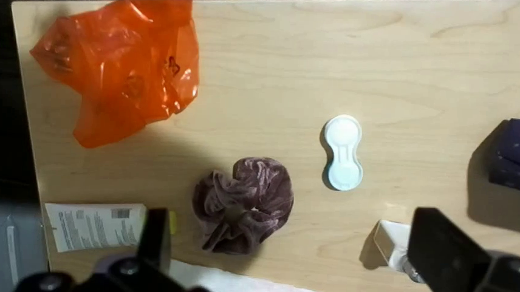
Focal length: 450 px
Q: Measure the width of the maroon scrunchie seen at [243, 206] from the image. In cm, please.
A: 8.9 cm or so.
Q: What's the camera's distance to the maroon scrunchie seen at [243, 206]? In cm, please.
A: Looks like 38.0 cm.
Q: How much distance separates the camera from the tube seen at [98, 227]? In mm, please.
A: 418 mm or so.
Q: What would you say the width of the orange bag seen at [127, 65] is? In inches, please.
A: Close to 4.7 in.
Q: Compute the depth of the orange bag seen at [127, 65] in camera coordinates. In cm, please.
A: Depth: 34.9 cm.
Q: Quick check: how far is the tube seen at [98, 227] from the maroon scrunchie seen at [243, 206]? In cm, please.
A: Approximately 14.0 cm.
